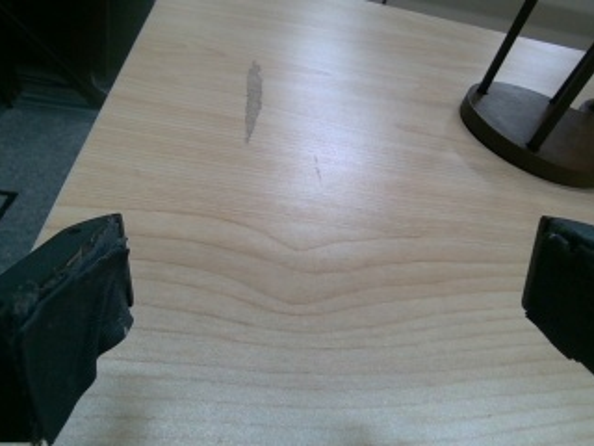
Prompt: I want to know how far point 257,21 is from the camera. (in centimeters) Roughly is fine. Say it as you would aloud.
Response: thirty-two centimetres

Prompt: What is the distance between point 12,60 and point 453,201, measured point to point? (in centimeters) Roughly is fine. Say it as you would aloud.
Response: one hundred fifty centimetres

Prompt: Point 331,77 and point 257,21: distance? (in centimeters) Roughly is fine. Say it as you would aloud.
Response: nine centimetres

Prompt: How far is point 435,287 to point 546,424? (in centimeters) Roughly is fine. Say it as you would aloud.
Response: six centimetres

Prompt: Which is closer to where the photo was taken from, point 453,201 or point 12,60?
Response: point 453,201

Prompt: checking depth order, point 581,43 or point 331,77 nearer the camera?
Response: point 331,77

Prompt: From the camera, how far is point 546,424? (in centimeters) Roughly is fine. Say it as you would aloud.
Response: thirteen centimetres

Prompt: What is the distance between the camera and point 435,287? (in centimeters) Roughly is fine. Say it as you would aloud.
Response: sixteen centimetres

